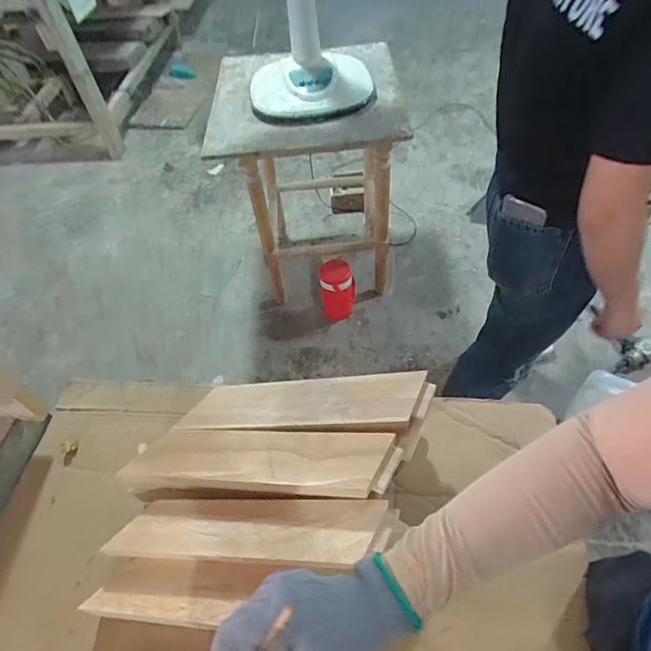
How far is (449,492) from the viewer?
0.580 m

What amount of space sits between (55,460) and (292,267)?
44.70 inches

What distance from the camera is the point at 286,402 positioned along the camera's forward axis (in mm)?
551

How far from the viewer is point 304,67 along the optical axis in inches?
52.84

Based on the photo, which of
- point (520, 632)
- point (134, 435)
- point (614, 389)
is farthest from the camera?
point (614, 389)

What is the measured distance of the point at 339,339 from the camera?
1.616 meters

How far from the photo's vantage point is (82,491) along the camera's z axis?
0.628 metres

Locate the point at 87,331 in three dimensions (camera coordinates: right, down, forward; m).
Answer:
(-0.950, 0.023, 1.858)

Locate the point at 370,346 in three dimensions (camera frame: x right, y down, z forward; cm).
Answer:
(16.0, 7.4, 166.4)

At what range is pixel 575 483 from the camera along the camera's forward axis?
32.1 cm

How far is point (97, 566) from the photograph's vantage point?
1.859 feet

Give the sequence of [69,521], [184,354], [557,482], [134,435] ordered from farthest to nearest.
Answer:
[184,354]
[134,435]
[69,521]
[557,482]

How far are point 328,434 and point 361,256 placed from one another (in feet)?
4.099

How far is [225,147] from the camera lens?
50.07 inches

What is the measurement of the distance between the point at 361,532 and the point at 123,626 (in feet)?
0.953

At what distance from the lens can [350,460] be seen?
0.499 m

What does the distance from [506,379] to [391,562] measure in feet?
2.629

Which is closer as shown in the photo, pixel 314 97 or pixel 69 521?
pixel 69 521

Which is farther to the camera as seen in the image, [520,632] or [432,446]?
[432,446]

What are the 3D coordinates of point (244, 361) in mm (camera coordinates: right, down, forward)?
(-293, 129, 1693)

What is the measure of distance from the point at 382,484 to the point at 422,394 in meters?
0.116

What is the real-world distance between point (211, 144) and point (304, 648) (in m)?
1.257
